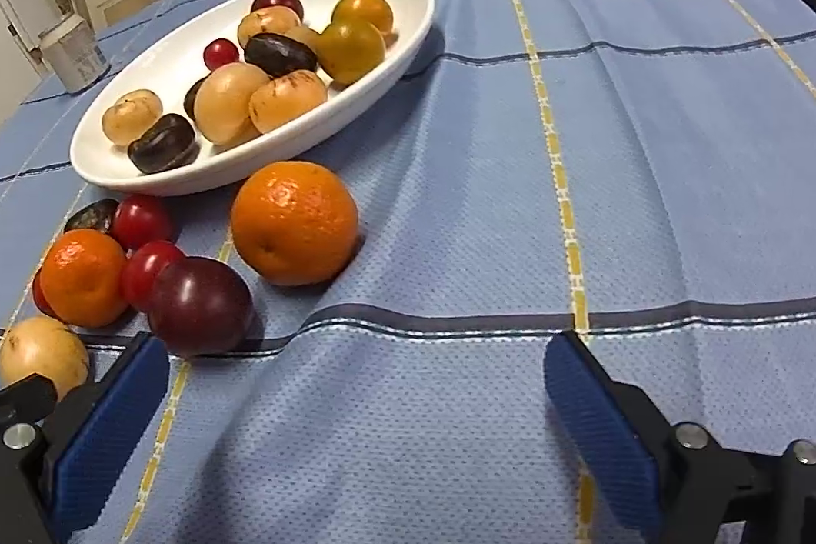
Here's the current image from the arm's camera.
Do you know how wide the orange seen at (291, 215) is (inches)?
Measured across, the orange seen at (291, 215) comes to 1.8 inches.
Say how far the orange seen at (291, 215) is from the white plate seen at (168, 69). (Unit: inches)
The segment joining the orange seen at (291, 215) and the white plate seen at (168, 69) has a length of 10.6 inches.
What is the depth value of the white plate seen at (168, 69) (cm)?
Seen from the camera, the white plate seen at (168, 69) lies at a depth of 36.5 centimetres.
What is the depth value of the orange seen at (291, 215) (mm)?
The orange seen at (291, 215) sits 162 millimetres from the camera.
